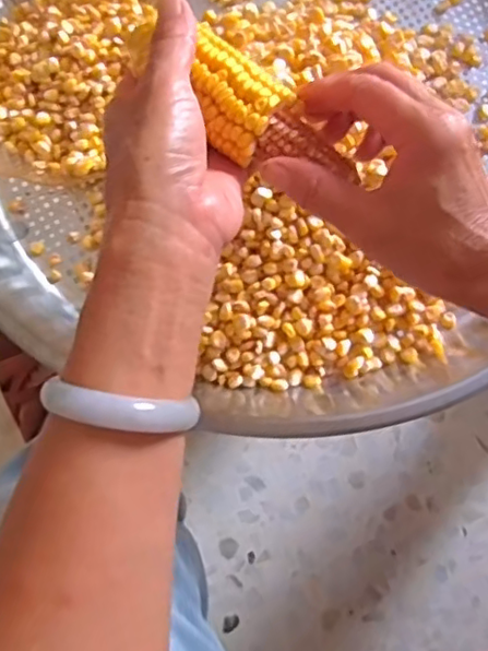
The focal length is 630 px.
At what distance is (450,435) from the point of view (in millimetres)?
760

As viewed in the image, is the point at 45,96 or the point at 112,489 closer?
the point at 112,489

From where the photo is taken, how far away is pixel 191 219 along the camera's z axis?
0.850 ft

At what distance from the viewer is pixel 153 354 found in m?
0.255

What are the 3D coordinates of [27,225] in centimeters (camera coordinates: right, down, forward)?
(-14.8, -7.1, 43.5)

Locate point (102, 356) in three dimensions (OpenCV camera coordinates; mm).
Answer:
(-54, 10, 249)

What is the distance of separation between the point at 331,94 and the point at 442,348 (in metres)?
0.193

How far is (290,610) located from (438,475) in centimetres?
21.7

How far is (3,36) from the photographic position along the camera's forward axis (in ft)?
1.446

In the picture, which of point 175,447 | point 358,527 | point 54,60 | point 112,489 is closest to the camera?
point 112,489

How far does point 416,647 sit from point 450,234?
60.4cm

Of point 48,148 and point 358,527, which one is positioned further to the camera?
point 358,527

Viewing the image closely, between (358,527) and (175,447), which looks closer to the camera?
(175,447)

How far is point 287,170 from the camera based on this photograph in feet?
0.974

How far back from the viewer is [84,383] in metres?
0.249

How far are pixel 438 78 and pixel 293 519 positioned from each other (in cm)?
50.7

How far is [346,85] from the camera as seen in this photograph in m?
0.287

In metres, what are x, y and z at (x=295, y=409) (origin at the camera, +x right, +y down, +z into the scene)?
(0.032, 0.047, 0.395)

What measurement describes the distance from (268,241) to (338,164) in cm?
11.2

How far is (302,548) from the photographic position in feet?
2.449

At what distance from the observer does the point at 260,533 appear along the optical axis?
2.462 ft

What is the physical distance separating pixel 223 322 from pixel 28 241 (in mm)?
146

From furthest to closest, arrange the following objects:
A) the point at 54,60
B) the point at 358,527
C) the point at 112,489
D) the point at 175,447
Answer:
the point at 358,527 > the point at 54,60 > the point at 175,447 > the point at 112,489
